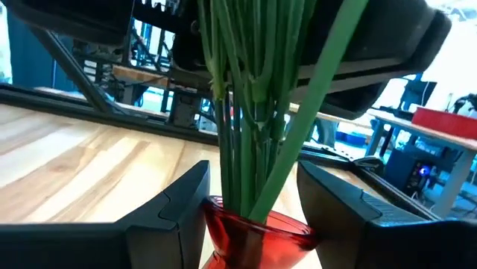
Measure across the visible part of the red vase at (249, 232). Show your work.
Actual span ≈ 3.7 cm
Edges: (209, 232), (314, 232)
Apparent span = 314 - 209 = 105 px
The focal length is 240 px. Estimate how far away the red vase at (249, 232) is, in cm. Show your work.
Depth = focal length · actual span / apparent span = 240 · 3.7 / 105 = 8.5 cm
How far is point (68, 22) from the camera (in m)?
0.091
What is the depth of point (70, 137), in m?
0.349
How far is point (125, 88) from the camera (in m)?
1.466
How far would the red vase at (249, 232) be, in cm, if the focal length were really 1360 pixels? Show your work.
Depth = focal length · actual span / apparent span = 1360 · 3.7 / 105 = 47.9 cm
